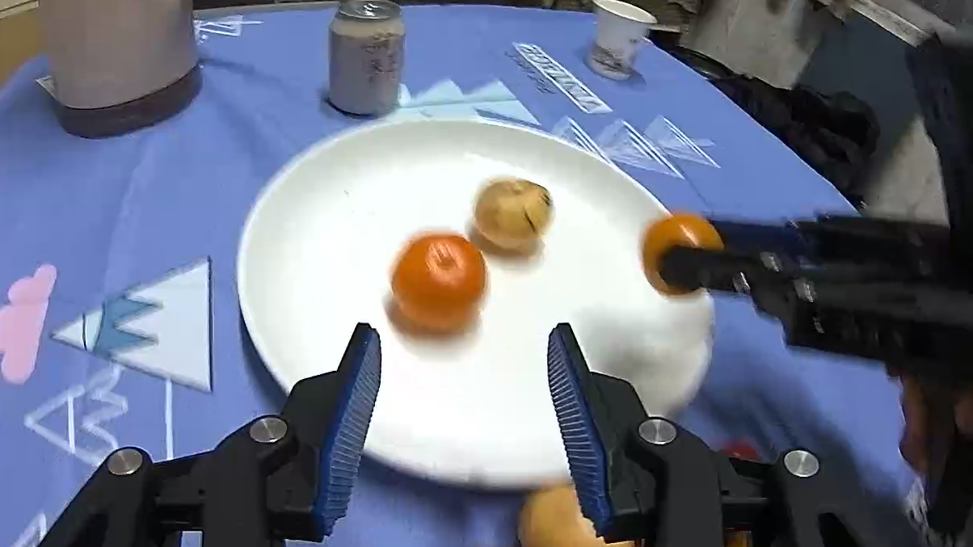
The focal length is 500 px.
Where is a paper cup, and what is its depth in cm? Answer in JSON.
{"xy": [623, 23], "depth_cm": 52.1}
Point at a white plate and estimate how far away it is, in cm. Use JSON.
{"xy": [461, 410], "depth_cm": 21.6}
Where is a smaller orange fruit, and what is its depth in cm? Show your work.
Position in the image: (439, 275)
Edge pixels: (432, 331), (444, 233)
Apparent size = √((444 − 432)² + (331 − 233)²) = 99 px
Physical size ≈ 4.8 cm
Distance = focal length × physical size ÷ apparent size = 500 × 4.8 ÷ 99 = 24.2 cm
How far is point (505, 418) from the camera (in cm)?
21.5
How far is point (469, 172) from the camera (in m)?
0.351
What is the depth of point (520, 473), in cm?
16.9
